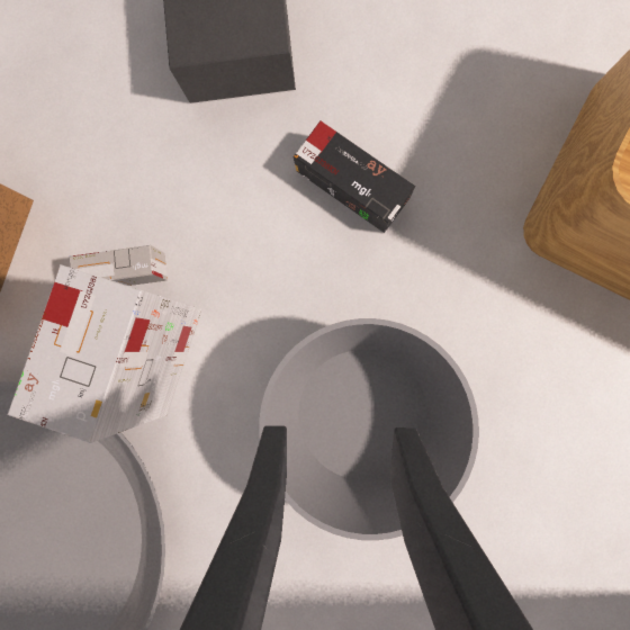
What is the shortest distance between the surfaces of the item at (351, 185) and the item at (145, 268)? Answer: 11.6 centimetres
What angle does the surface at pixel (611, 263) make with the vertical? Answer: 0°
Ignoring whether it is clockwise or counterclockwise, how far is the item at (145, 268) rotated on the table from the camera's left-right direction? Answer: 7°
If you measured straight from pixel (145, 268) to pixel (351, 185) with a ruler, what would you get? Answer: 15.2 centimetres
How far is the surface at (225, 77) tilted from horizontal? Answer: 90°
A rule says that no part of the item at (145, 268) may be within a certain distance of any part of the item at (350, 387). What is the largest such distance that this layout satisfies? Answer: 11.3 centimetres
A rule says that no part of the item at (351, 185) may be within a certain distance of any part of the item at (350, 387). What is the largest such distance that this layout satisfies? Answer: 7.3 centimetres
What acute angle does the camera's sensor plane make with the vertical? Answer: 85°
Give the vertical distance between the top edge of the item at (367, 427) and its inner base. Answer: 6.3 centimetres
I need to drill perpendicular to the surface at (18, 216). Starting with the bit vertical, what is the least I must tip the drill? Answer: 90°
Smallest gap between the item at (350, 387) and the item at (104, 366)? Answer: 7.1 centimetres
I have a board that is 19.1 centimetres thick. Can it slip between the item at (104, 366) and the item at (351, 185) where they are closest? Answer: No
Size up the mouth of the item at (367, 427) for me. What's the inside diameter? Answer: 12.2 centimetres
